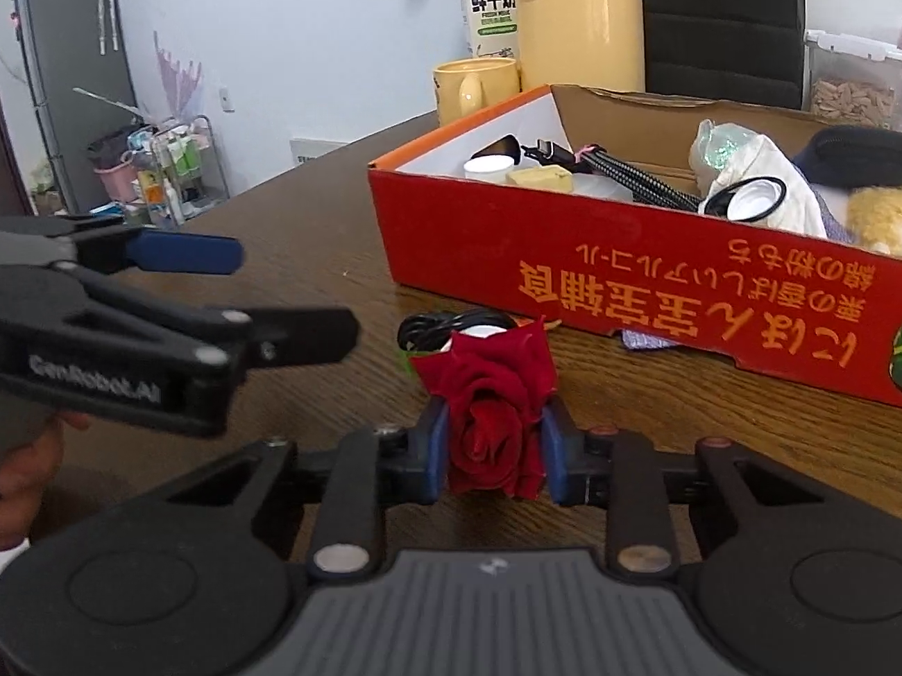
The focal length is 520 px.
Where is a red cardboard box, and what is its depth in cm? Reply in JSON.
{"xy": [816, 312], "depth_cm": 17.0}
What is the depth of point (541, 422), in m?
0.137
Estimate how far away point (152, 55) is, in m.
1.731
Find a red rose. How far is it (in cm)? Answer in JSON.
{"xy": [496, 384], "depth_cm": 13.9}
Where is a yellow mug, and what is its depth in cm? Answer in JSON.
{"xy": [473, 84], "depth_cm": 48.6}
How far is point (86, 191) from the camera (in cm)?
200.7
